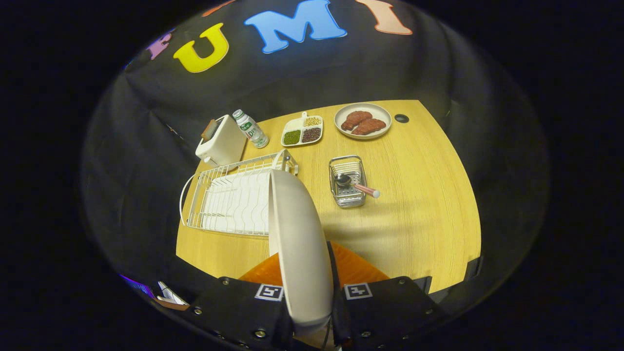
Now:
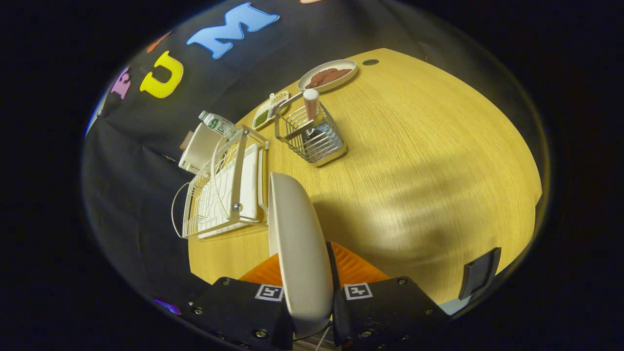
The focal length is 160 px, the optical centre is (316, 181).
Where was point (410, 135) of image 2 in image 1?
[404, 204]
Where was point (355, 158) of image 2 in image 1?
[367, 210]
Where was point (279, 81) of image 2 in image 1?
[314, 101]
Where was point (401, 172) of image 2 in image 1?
[390, 226]
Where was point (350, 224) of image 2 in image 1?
[354, 248]
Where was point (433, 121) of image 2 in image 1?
[422, 198]
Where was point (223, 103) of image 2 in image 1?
[252, 100]
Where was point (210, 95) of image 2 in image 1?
[243, 87]
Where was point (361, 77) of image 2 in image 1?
[390, 136]
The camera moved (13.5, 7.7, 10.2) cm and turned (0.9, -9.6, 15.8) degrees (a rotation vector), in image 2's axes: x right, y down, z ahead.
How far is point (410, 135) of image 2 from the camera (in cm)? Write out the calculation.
Same point in image 1: (404, 204)
Lens distortion: too large to triangulate
Depth ≈ 19.3 cm
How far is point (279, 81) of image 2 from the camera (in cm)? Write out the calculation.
Same point in image 1: (314, 101)
Lens distortion: too large to triangulate
Depth ≈ 52.7 cm
